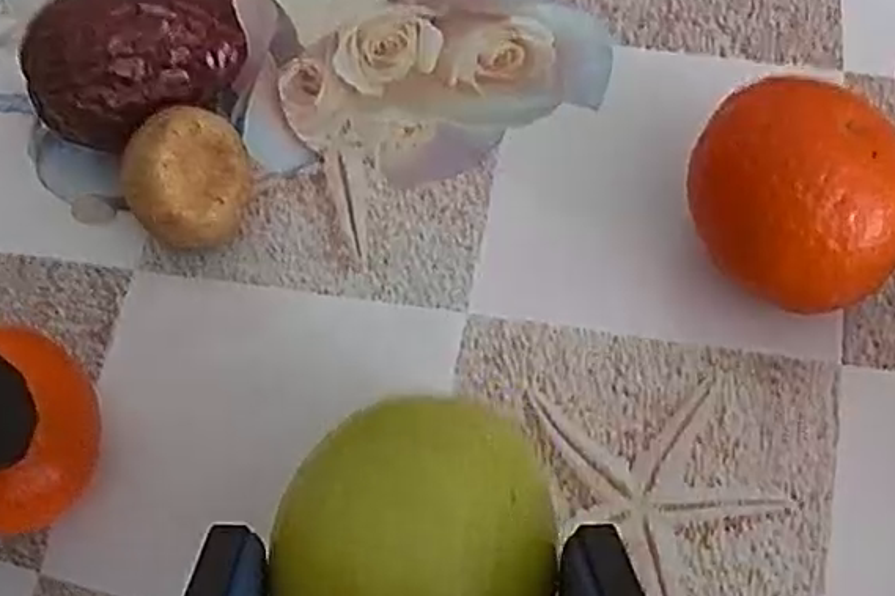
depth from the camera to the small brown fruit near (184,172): 17 centimeters.
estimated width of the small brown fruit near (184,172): 2 centimeters.
